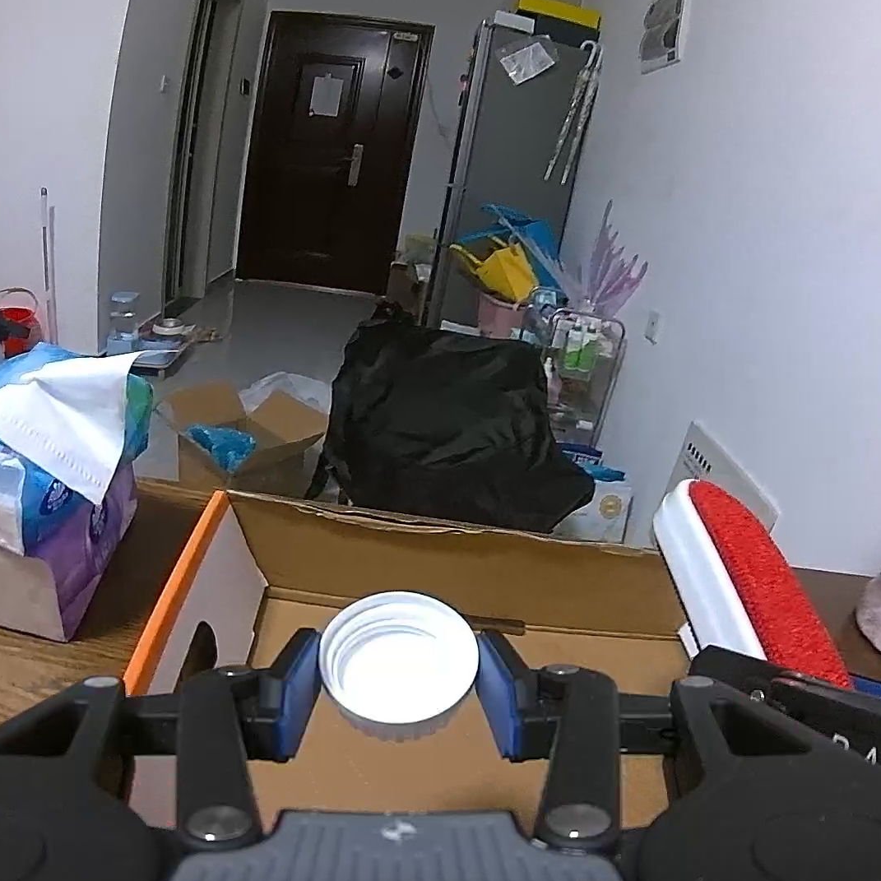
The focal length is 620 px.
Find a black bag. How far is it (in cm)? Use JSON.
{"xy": [454, 419], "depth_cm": 139.0}
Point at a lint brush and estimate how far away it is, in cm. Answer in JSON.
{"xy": [757, 584], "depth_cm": 17.5}
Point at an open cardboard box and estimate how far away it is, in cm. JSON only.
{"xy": [454, 553], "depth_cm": 34.8}
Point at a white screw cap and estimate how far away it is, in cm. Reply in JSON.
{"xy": [399, 660], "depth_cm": 14.7}
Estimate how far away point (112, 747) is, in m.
0.077
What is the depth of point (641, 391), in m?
1.644
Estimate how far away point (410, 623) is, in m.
0.153
